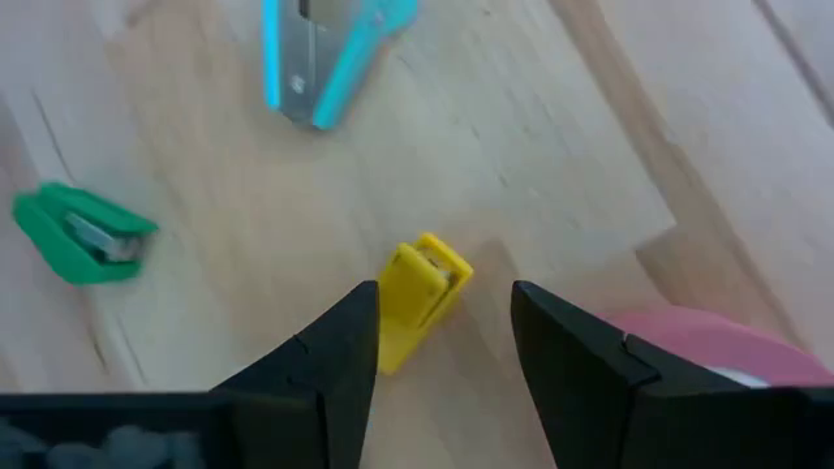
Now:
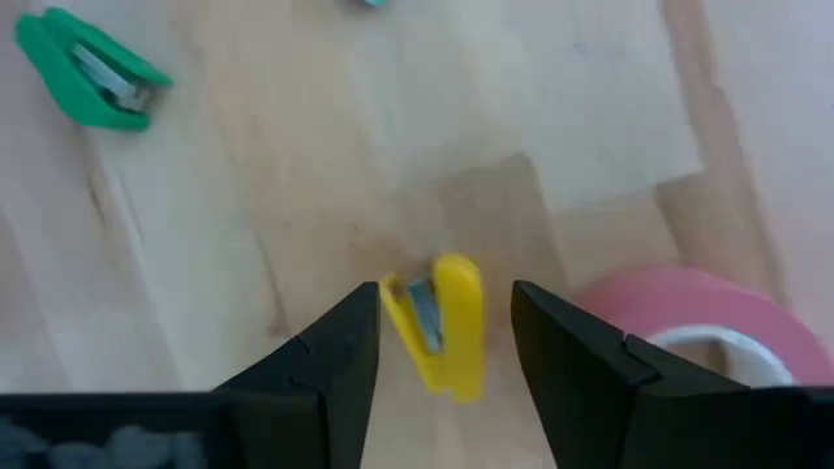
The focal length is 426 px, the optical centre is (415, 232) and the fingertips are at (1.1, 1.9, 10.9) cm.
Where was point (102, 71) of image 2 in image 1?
[91, 232]
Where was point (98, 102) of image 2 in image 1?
[90, 261]
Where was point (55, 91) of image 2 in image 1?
[52, 260]
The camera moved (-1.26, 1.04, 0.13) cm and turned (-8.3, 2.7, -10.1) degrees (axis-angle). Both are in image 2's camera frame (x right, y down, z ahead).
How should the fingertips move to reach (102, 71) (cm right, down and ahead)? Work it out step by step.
Match in image 1: (91, 232)
Lens distortion: small
Without the rotation = (91, 232) rotated by (8.3, -2.7, 10.1) degrees = (62, 106)
Parallax in x = 62 - 102 = -40 px
Pixels from centre = 62 - 415 = -353 px
Depth = (focal length · move right - pixels from centre · move ahead) / parallax = (426 · (-1.26) - (-353) · 0.13) / (-40) = (-536.76 - (-45.89)) / (-40) = -490.87 / (-40) = 12.3 cm
Right of the camera ≈ -9.2 cm
Down from the camera ≈ -4.7 cm
From the fingertips = (right, down, depth) - fingertips = (-9.2, -4.7, 12.3) - (1.1, 1.9, 10.9) = (-10.3, -6.6, 1.4) cm
Between the fingers? no
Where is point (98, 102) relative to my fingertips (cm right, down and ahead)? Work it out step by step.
Match in image 1: (90, 261)
Lens distortion: small
Without the rotation = (90, 261) rotated by (8.3, -2.7, 10.1) degrees = (59, 137)
Parallax in x = 59 - 98 = -39 px
Pixels from centre = 59 - 415 = -356 px
Depth = (focal length · move right - pixels from centre · move ahead) / parallax = (426 · (-1.26) - (-356) · 0.13) / (-39) = (-536.76 - (-46.28)) / (-39) = -490.48 / (-39) = 12.6 cm
Right of the camera = (x - centre x) · depth / focal length = (98 - 415) · 12.6 / 426 = -9.4 cm
Down from the camera = (y - centre y) · depth / focal length = (102 - 232) · 12.6 / 426 = -3.8 cm
From the fingertips = (right, down, depth) - fingertips = (-9.4, -3.8, 12.6) - (1.1, 1.9, 10.9) = (-10.5, -5.7, 1.7) cm
Between the fingers? no
